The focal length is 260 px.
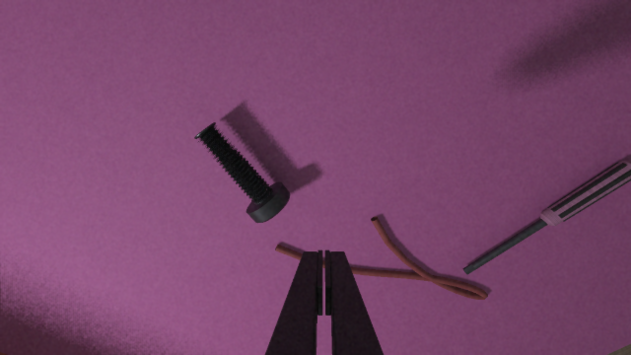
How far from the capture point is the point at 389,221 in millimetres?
246

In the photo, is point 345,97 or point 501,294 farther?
point 501,294

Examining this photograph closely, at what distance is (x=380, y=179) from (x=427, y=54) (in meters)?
0.10

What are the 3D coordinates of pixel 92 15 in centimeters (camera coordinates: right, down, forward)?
(-15.7, -11.4, 18.3)

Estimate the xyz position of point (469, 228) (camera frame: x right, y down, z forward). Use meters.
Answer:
(0.145, 0.048, 0.246)

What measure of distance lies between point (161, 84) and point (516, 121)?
0.28 m

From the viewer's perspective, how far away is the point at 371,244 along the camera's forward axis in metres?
0.26

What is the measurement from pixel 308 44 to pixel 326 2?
0.03m

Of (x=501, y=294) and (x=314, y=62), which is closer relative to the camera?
(x=314, y=62)

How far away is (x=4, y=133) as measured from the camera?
0.22 metres

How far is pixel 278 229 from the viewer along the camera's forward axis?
255mm

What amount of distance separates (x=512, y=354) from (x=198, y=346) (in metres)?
0.39

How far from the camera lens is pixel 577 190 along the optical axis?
0.722ft

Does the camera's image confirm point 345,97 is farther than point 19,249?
No

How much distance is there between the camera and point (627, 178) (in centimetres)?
20.4

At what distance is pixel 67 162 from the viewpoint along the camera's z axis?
23.3 centimetres

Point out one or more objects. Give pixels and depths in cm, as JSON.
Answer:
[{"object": "screwdriver", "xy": [566, 207], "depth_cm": 22.0}, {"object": "bolt", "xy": [245, 177], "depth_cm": 20.2}]

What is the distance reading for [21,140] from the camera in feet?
0.74
